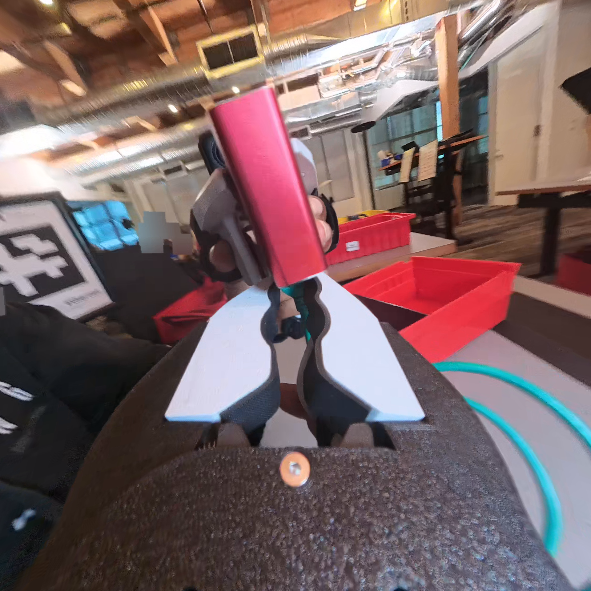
Comparing how far the surface at column 405, row 297 and the desk at column 527, row 400 are from the camera, the nearer is the desk at column 527, row 400.
The range from the camera to the surface at column 182, row 268 is 1.336m.
Between the surface at column 283, row 142 and the surface at column 353, row 30, the one more in the foreground is the surface at column 283, row 142.
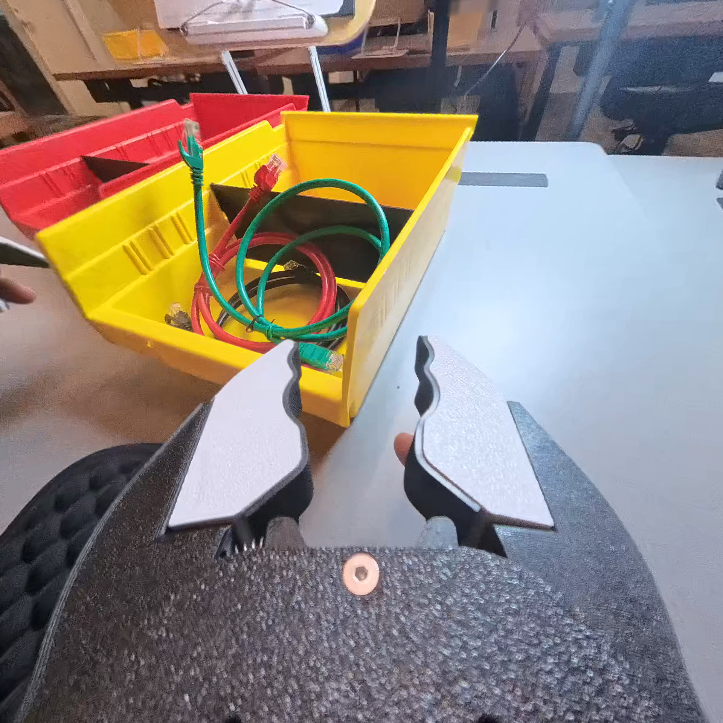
Comparing how far the surface at column 29, row 23 and the surface at column 137, row 305 are from the camera, the nearer is the surface at column 137, row 305.
The range from the camera to the surface at column 429, row 452 is 0.075m.
Between the surface at column 653, row 159 and the surface at column 597, row 343, the one more in the foreground is the surface at column 597, row 343.
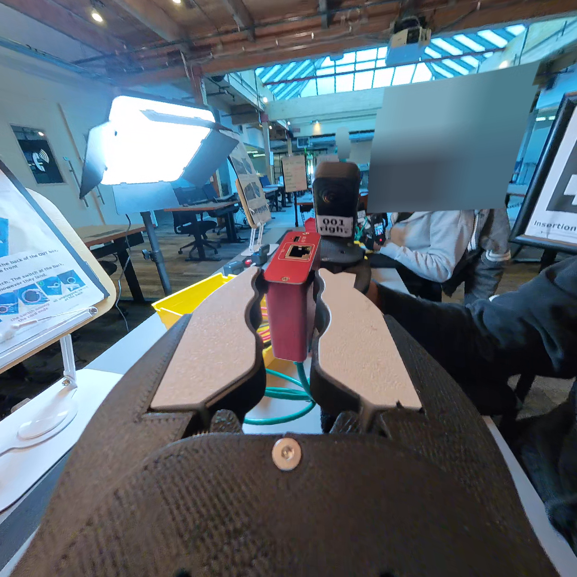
Comparing how far the red switch at column 288, row 315 and the worktop at column 131, row 346 are from the camera, the nearer is the red switch.
The range from the camera to the surface at column 560, row 61 is 4.612m.
Between the surface at column 227, row 65 and the surface at column 486, row 282, the one more in the foreground is the surface at column 486, row 282.
